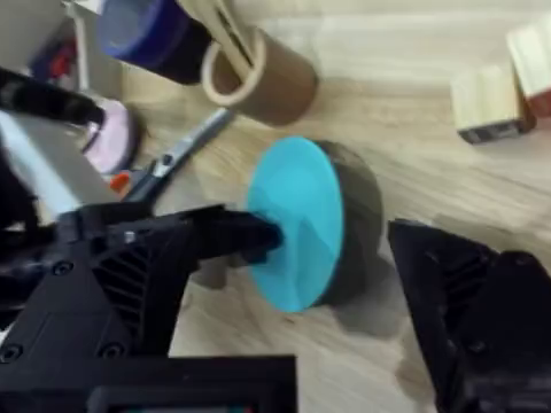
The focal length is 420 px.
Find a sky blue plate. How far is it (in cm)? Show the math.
Location: (296, 199)
Edges: (290, 138), (302, 309)
Span in pixels = sqrt((302 - 290)^2 + (309 - 138)^2) = 171 px
Real span: about 11.1 cm
Depth = focal length * real span / span in pixels = 420 * 11.1 / 171 = 27.3 cm
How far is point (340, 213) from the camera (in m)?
0.24
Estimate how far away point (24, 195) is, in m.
0.29
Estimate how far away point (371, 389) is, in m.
0.25
